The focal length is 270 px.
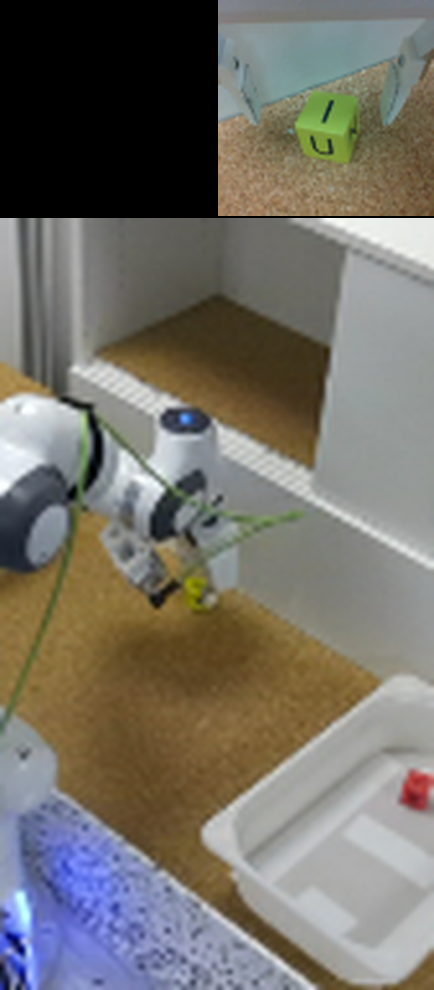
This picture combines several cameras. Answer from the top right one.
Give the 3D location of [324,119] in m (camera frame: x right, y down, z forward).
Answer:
(-0.002, 0.007, 0.164)

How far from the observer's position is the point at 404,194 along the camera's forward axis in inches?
6.33

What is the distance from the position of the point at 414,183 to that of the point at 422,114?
5.7cm

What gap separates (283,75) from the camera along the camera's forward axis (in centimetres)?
22.9

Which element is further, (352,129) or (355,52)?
(355,52)

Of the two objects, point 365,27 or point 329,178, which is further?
point 365,27

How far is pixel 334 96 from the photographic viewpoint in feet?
0.58

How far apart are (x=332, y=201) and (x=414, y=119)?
0.278 feet

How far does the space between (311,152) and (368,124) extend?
4.7cm

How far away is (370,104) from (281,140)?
7.4 centimetres

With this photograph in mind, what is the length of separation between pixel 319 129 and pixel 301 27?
0.348 feet

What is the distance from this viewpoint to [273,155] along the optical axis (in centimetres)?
18.9

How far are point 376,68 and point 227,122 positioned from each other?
13.2 centimetres

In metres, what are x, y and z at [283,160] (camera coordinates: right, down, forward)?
(-0.031, 0.036, 0.186)

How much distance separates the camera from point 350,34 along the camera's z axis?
0.779 feet

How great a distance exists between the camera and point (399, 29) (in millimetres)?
245

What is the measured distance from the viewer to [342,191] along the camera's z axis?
166 millimetres

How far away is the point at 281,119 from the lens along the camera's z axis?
0.21 metres

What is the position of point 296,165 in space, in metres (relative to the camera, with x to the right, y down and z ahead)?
(-0.022, 0.039, 0.182)

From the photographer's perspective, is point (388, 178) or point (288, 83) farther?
point (288, 83)

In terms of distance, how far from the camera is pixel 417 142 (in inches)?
7.25
